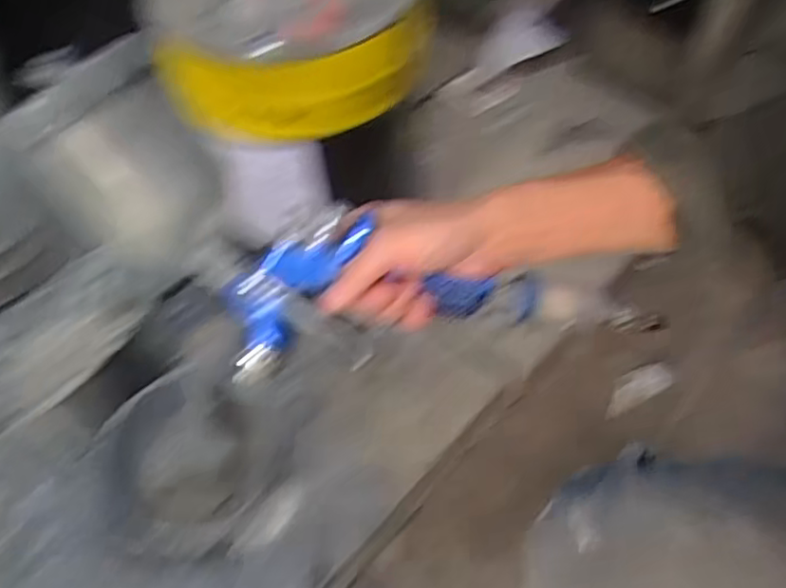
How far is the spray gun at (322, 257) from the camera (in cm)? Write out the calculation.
Edge pixels: (242, 347), (581, 297)
Real size ≈ 23.7 cm
Size in pixels = √((581 − 242)² + (347 − 297)²) = 343 px
Focal length ≈ 680 px
Distance = focal length × real size / size in pixels = 680 × 23.7 / 343 = 47.0 cm
